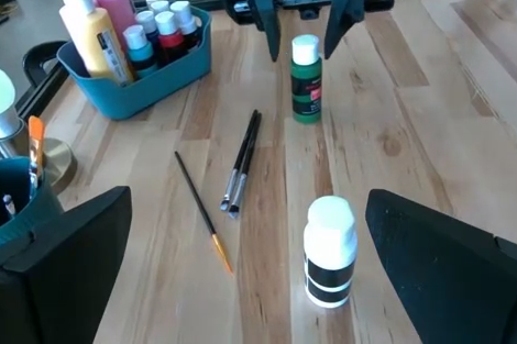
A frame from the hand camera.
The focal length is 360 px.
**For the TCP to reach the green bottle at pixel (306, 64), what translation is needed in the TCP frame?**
The green bottle at pixel (306, 64) is 0.079 metres right, 0.012 metres up and 0.279 metres forward.

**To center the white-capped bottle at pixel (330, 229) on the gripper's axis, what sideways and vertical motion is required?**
To line the gripper up with the white-capped bottle at pixel (330, 229) in its own frame, it should move 0.054 metres right and 0.059 metres down.

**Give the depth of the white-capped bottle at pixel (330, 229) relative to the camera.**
Somewhere near 0.206 metres.

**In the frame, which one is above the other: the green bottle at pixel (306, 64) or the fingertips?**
The green bottle at pixel (306, 64) appears above the fingertips in the frame.

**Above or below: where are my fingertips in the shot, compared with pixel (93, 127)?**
In the shot, the fingertips are below pixel (93, 127).

